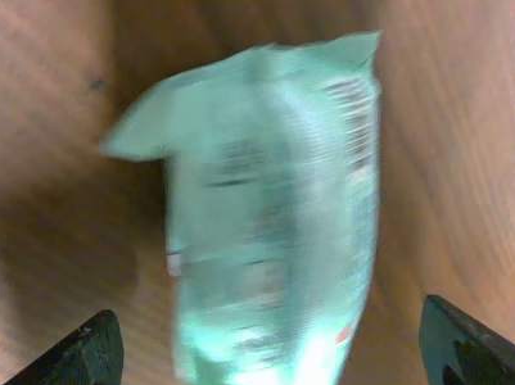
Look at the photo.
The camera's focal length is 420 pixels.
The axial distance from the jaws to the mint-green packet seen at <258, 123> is 0.01m.
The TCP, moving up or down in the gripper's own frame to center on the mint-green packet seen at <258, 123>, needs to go 0.05m up.
